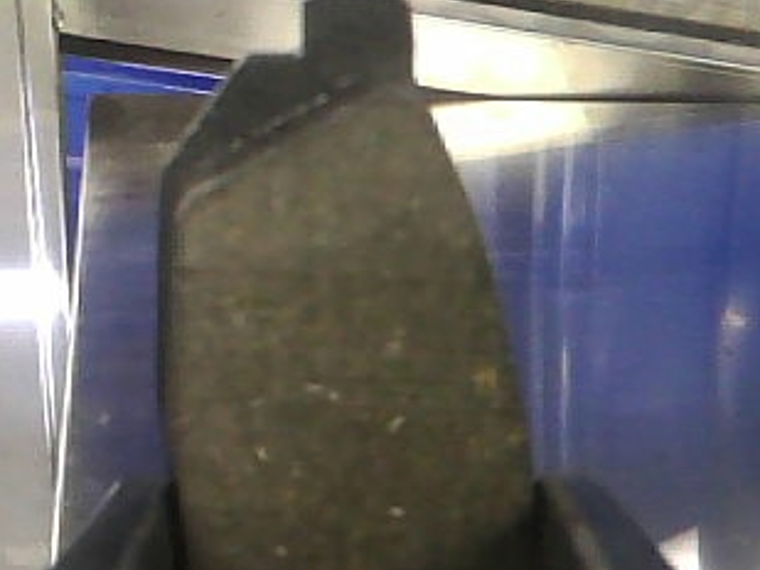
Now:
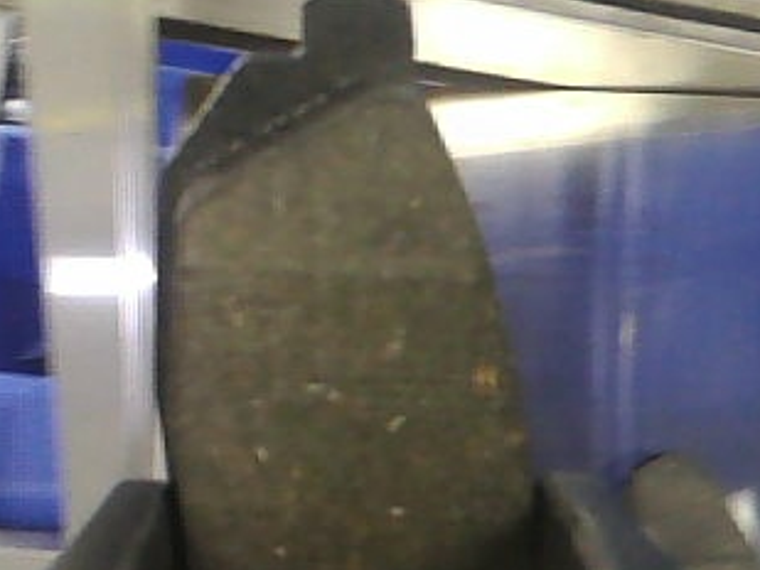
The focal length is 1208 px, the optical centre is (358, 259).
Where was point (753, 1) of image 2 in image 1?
[685, 3]
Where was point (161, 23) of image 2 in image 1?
[62, 38]
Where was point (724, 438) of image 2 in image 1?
[658, 470]
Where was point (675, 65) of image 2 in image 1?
[604, 71]
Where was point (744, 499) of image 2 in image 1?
[679, 537]
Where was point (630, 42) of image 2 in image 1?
[559, 49]
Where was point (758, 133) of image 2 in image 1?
[692, 141]
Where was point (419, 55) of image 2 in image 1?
hidden
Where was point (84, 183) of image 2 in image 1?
out of view
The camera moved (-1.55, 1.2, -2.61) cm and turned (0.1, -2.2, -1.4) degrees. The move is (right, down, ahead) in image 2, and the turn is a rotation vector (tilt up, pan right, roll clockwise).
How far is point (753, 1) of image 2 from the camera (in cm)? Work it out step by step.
Match in image 1: (685, 3)
Lens distortion: small
Without the rotation = (685, 3) rotated by (-0.1, 2.2, 1.4) degrees = (741, 11)
Disparity in x = 741 - 753 = -12 px
Pixels from centre = 741 - 358 = 383 px
Depth = (focal length * move right - pixels from centre * move ahead) / disparity = (1208 * (-1.55) - 383 * (-2.61)) / (-12) = (-1872.4 - (-999.63)) / (-12) = -872.77 / (-12) = 72.7 cm
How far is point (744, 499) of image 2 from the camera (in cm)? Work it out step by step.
Match in image 1: (679, 537)
Lens distortion: small
Without the rotation = (679, 537) rotated by (-0.1, 2.2, 1.4) degrees = (722, 551)
Disparity in y = 551 - 499 = 52 px
Pixels from centre = 551 - 259 = 292 px
Depth = (focal length * move down - pixels from centre * move ahead) / disparity = (1208 * 1.2 - 292 * (-2.61)) / 52 = (1449.6 - (-762.12)) / 52 = 2211.72 / 52 = 42.5 cm
